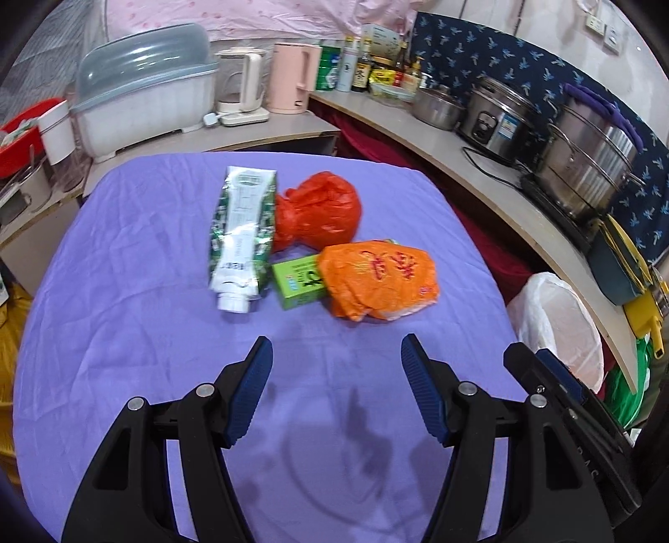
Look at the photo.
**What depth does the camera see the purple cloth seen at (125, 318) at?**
around 19.3 cm

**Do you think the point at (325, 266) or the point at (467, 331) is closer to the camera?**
the point at (325, 266)

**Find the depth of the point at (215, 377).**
around 18.9 cm

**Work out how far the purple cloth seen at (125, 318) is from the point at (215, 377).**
around 11.8 cm

